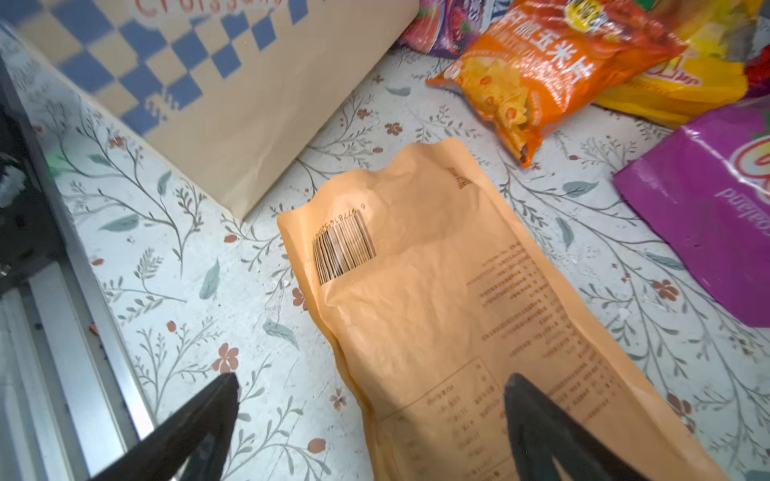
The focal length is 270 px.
[request] To get the paper bag seen at (233, 83) over to the tan pouch, would it have to go right or left in the image?
[A] left
[B] right
[reply] B
[request] The paper bag seen at (233, 83) won't move. To reach it, does the tan pouch go up or down in the image?
[A] up
[B] down
[reply] A
